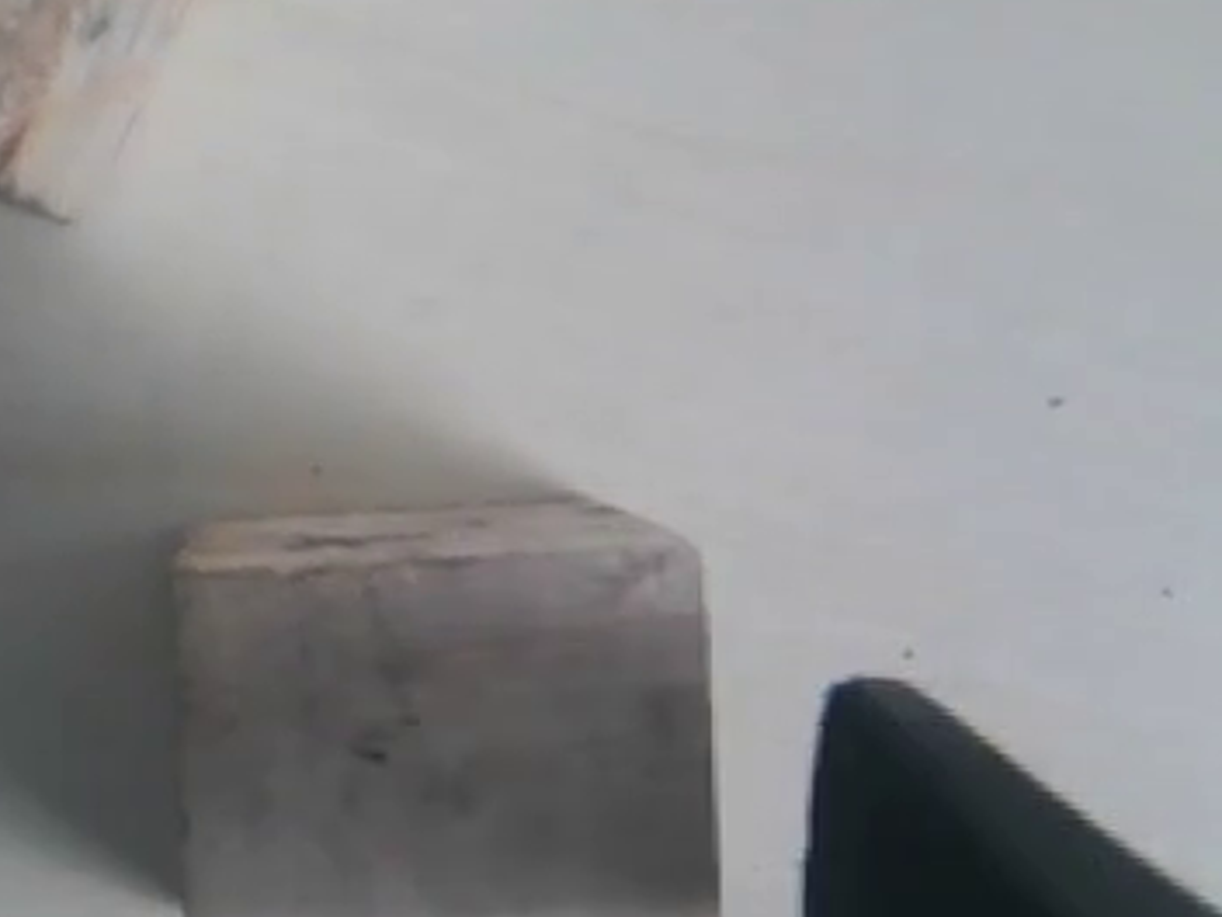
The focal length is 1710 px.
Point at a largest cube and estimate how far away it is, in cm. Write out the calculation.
Location: (453, 828)
Endpoints: (185, 811), (709, 787)
Size in the image = √((709 - 185)² + (811 - 787)²) = 525 px
Actual size ≈ 3.5 cm
Depth = focal length × actual size / size in the image = 1710 × 3.5 / 525 = 11.4 cm
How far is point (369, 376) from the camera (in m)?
0.167
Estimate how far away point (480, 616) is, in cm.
11.5
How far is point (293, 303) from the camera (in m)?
0.167
